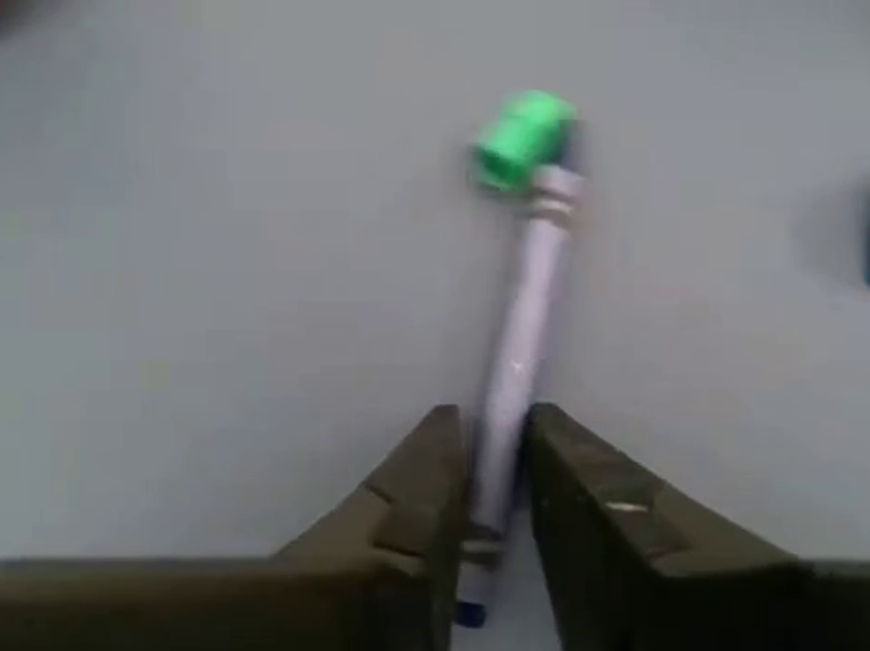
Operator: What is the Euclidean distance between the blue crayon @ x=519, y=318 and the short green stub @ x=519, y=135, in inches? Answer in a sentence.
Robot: The Euclidean distance from the blue crayon @ x=519, y=318 to the short green stub @ x=519, y=135 measures 1.2 inches.
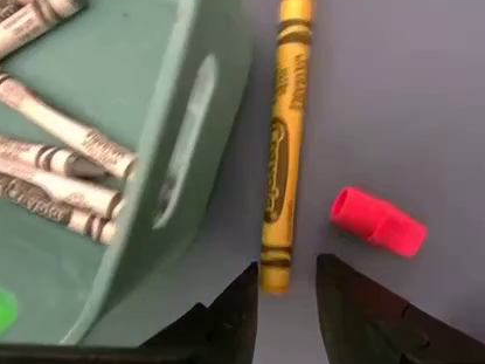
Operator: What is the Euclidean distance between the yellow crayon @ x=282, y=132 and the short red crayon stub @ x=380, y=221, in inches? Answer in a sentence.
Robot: The Euclidean distance from the yellow crayon @ x=282, y=132 to the short red crayon stub @ x=380, y=221 measures 1.4 inches.
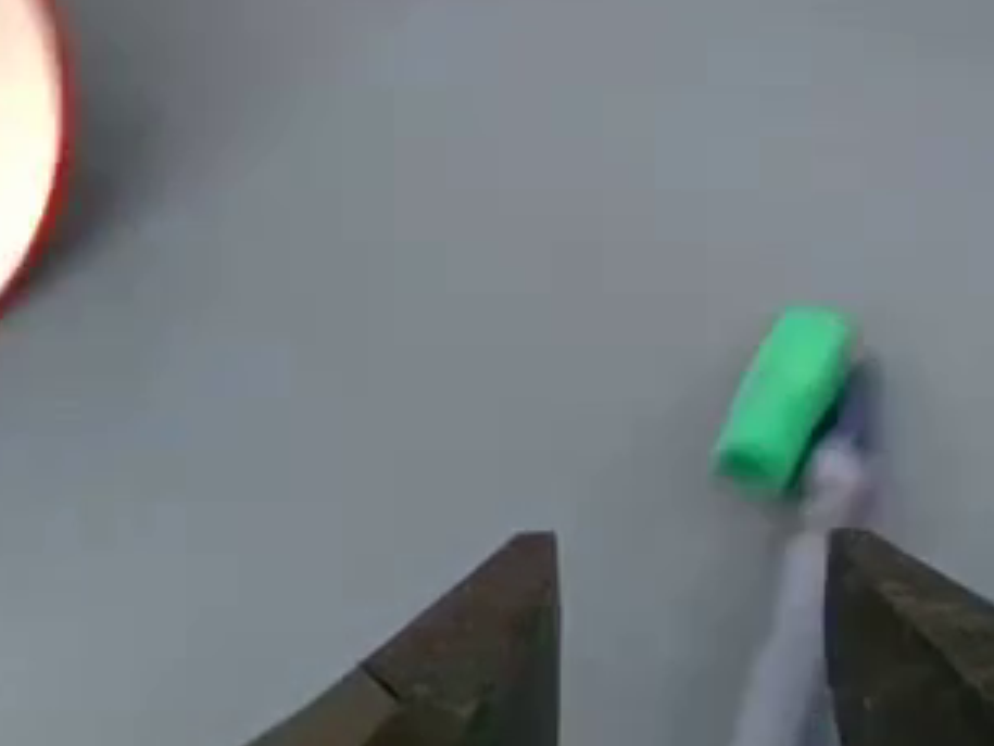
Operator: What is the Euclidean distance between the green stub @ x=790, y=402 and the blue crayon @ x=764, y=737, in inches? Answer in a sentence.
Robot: The Euclidean distance from the green stub @ x=790, y=402 to the blue crayon @ x=764, y=737 measures 1.6 inches.
